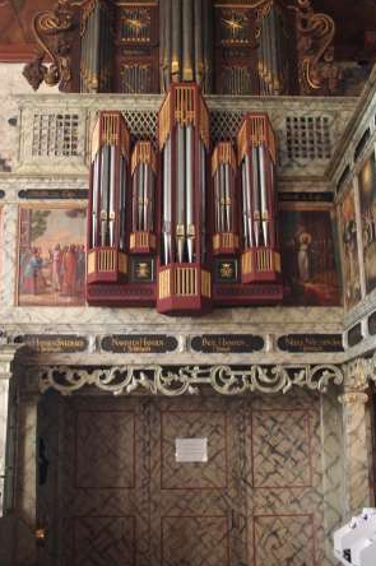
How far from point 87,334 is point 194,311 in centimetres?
142

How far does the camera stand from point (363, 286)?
8101mm

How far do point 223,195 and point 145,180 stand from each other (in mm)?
994

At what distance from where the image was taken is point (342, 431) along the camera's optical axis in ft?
33.1

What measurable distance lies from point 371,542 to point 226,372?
9.19 ft

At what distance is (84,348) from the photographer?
9330 mm

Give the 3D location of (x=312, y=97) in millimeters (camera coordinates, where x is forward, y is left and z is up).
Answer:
(9986, -1721, 2555)

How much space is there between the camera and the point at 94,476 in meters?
10.6

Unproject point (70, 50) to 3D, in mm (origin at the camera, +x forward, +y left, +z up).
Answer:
(11224, 1807, 3582)

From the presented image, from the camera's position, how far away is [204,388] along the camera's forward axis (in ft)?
33.9

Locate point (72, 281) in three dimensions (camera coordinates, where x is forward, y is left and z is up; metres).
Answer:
(9.50, 1.48, 0.03)

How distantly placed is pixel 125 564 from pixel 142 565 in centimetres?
23

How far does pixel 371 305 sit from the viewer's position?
765 centimetres

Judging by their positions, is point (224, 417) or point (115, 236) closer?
point (115, 236)

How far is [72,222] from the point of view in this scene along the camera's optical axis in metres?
9.69

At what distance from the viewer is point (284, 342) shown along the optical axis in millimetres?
9357

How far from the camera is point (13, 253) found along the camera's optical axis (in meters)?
9.61

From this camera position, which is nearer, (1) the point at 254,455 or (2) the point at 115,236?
(2) the point at 115,236

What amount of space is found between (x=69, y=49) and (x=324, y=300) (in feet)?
18.1

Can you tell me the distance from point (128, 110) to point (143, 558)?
616cm
